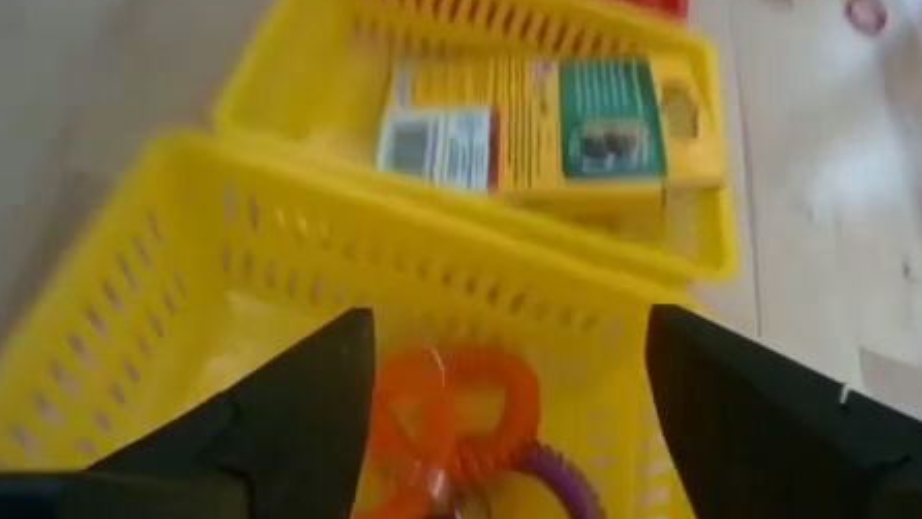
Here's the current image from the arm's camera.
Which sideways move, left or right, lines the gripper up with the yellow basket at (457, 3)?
left
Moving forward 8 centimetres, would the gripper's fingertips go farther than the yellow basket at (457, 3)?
no
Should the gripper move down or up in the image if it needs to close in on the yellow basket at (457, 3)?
up
